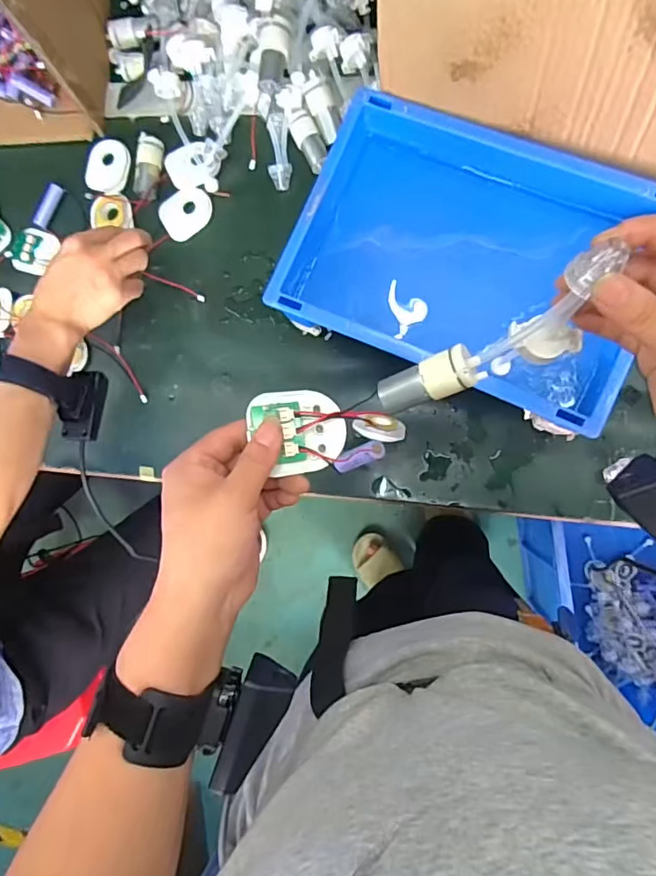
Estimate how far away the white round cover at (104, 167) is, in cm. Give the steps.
Opposite edges: (108, 138), (108, 195)
Physical size ≈ 6.4 cm
Apparent size = 195 − 138 = 57 px
Focal length ≈ 530 px
Distance from the camera = focal length × physical size ÷ apparent size = 530 × 6.4 ÷ 57 = 59.5 cm
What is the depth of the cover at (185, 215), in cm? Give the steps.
Opposite edges: (165, 230), (209, 195)
Physical size ≈ 6.2 cm
Apparent size = √((209 − 165)² + (230 − 195)²) = 56 px
Distance from the camera = focal length × physical size ÷ apparent size = 530 × 6.2 ÷ 56 = 58.7 cm
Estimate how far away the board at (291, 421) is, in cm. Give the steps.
Opposite edges: (246, 434), (347, 434)
Physical size ≈ 5.9 cm
Apparent size = 347 − 246 = 101 px
Distance from the camera = focal length × physical size ÷ apparent size = 530 × 5.9 ÷ 101 = 31.0 cm
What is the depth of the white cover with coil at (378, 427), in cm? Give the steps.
Opposite edges: (352, 422), (406, 435)
Physical size ≈ 5.3 cm
Apparent size = √((406 − 352)² + (435 − 422)²) = 56 px
Distance from the camera = focal length × physical size ÷ apparent size = 530 × 5.3 ÷ 56 = 50.2 cm
